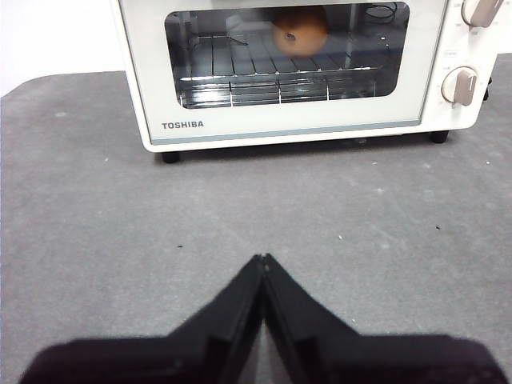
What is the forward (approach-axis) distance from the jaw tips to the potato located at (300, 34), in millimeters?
268 millimeters

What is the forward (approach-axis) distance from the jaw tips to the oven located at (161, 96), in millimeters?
255 millimeters

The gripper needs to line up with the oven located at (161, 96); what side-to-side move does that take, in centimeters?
9.8 centimeters left

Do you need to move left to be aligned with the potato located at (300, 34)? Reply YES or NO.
NO

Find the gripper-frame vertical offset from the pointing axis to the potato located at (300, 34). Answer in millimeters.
91 millimeters up

